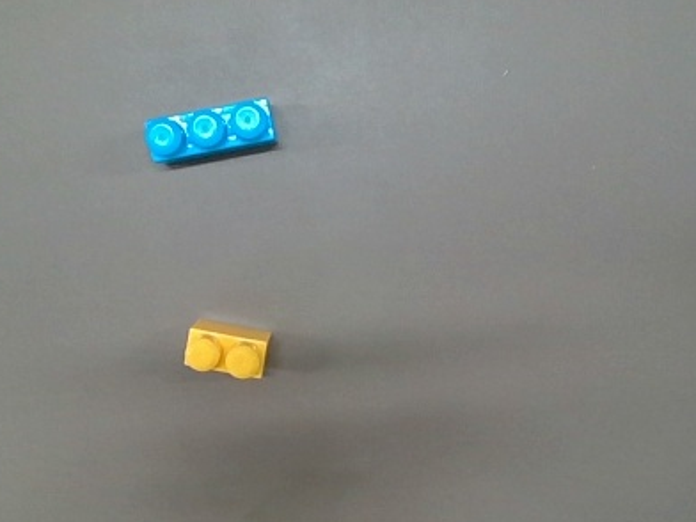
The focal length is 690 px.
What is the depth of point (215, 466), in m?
0.604
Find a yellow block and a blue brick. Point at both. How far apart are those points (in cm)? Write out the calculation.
Yellow block: at (233, 348), depth ~ 53.8 cm
Blue brick: at (194, 135), depth ~ 50.7 cm
Gap in the image plane ~ 16.1 cm
Depth gap = 53.8 - 50.7 = 3.1 cm
Total distance = sqrt(gap in the image plane**2 + depth gap**2) = sqrt(16.1**2 + 3.1**2) = 16.4 cm
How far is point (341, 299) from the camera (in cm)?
57.7
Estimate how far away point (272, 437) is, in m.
0.600
